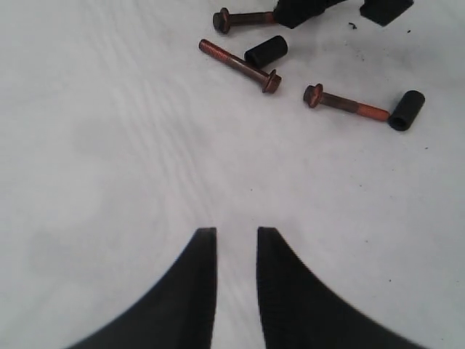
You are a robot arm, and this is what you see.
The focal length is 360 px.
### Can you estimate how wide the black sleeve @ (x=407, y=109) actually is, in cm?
1.8 cm

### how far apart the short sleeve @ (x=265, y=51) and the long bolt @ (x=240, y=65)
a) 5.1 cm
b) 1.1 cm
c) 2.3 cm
c

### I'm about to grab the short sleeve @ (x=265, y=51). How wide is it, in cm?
1.8 cm

